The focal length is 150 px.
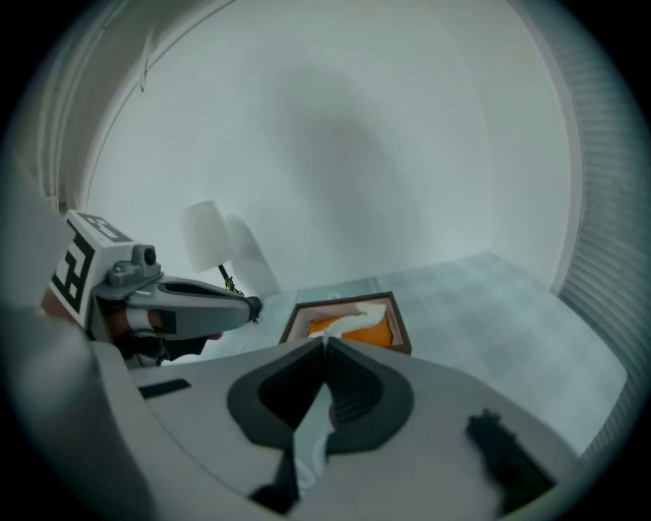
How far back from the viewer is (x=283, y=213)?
44.8 cm

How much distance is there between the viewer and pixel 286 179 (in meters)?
0.409

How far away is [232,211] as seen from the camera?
45.5cm

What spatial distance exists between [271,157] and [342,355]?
49.5cm

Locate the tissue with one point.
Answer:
(360, 321)

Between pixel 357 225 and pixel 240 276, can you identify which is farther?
pixel 240 276

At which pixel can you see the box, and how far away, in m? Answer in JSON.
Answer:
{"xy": [392, 325], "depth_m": 0.227}

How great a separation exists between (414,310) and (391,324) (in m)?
0.146

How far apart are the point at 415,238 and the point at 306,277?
38.1cm

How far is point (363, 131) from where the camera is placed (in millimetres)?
342

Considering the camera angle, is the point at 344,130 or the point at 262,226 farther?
the point at 262,226

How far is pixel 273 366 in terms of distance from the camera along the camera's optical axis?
0.202 ft

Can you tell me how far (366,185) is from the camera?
40.0 cm

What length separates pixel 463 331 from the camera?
0.772ft

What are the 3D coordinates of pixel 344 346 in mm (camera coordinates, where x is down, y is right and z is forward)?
(54, 11, 87)

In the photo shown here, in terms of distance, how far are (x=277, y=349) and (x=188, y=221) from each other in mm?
440

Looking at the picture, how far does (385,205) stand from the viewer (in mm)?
416

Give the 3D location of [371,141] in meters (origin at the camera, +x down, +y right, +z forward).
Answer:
(-0.320, 0.124, 0.352)

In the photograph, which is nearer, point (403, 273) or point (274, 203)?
point (274, 203)
